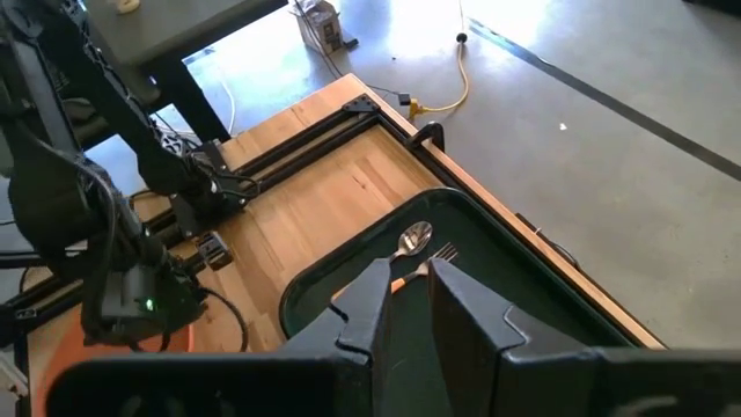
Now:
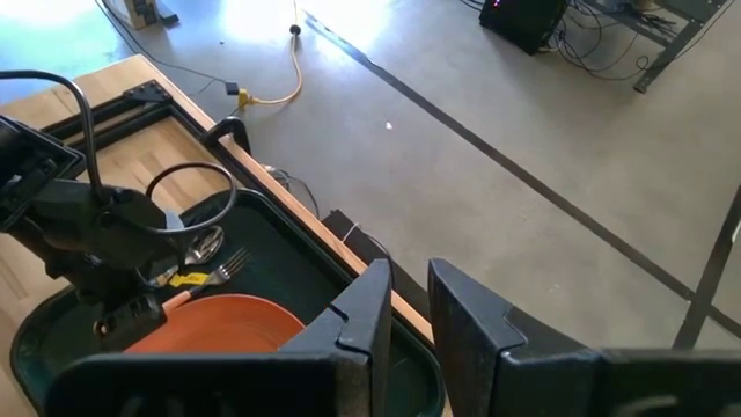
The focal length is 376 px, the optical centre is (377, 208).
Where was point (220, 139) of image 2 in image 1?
[423, 143]
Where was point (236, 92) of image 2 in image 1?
[408, 102]
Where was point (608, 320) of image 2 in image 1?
out of view
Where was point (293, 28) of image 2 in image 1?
[460, 36]
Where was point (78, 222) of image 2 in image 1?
moved
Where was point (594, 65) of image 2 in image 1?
out of view
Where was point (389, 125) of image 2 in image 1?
[563, 126]
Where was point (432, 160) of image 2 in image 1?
[617, 163]
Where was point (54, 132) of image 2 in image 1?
[294, 142]
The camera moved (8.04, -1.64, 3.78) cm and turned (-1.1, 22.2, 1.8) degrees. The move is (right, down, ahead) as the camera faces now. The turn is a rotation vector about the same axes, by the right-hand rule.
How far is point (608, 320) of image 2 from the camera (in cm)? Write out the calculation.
In image 1: out of view, so can't triangulate
Depth by eye ~ 154.0 cm
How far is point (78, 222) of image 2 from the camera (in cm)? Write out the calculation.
In image 1: it moved, so can't triangulate
Depth by eye ~ 28.5 cm
